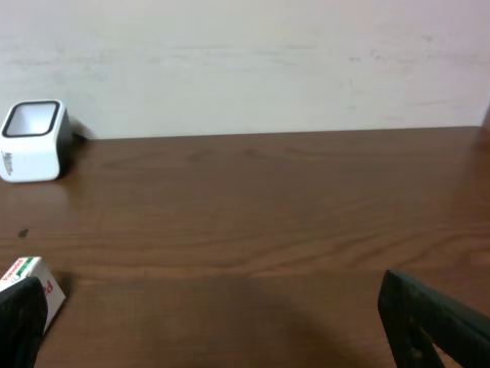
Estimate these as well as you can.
sideways offset the box at pixel x=29, y=266 vs gripper left by 14.3 cm
Which way should I jog the tool to line it up with the small white box-shaped scanner, left or right? left
Along the line the hand is pointing, how far ahead of the fingertips does the small white box-shaped scanner lie? 36.8 cm
How far ahead, along the approach direction, is the box at pixel x=29, y=266 from the gripper fingers? 13.9 cm
